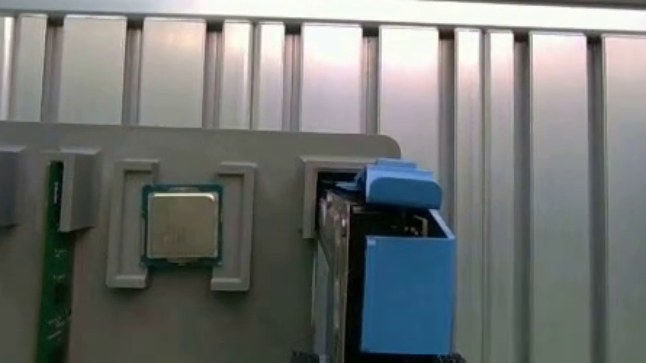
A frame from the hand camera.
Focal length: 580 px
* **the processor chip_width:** 3.3 centimeters.
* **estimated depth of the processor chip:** 26.1 centimeters.
